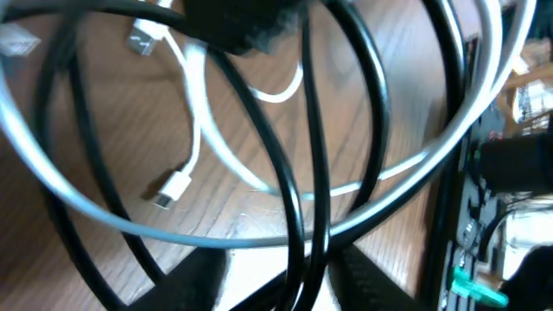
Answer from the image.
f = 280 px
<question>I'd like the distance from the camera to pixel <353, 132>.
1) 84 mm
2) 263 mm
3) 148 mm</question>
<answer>2) 263 mm</answer>
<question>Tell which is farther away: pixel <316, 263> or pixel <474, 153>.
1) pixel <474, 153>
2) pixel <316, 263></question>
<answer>1) pixel <474, 153></answer>
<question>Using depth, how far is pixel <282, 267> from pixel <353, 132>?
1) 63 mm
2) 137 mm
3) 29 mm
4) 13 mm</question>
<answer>2) 137 mm</answer>
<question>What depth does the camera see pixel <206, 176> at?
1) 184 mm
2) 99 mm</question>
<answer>1) 184 mm</answer>
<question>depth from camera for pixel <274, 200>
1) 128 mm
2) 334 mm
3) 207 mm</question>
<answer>3) 207 mm</answer>
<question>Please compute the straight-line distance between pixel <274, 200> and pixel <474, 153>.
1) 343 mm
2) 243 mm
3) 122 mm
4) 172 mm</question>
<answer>2) 243 mm</answer>
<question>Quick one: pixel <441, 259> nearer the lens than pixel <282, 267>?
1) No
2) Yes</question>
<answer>1) No</answer>
